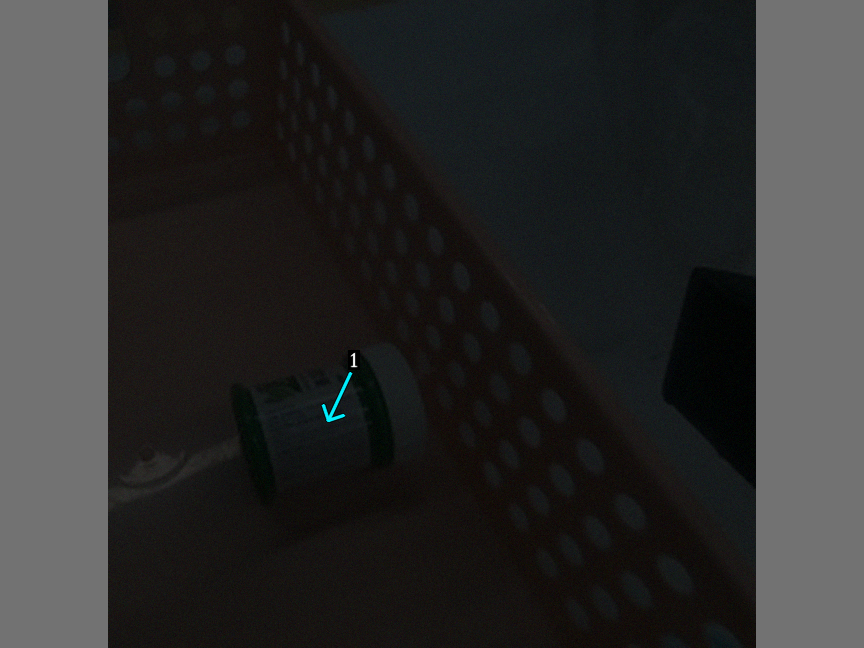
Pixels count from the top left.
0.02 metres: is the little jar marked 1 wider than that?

Yes

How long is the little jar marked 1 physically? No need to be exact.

0.06 metres

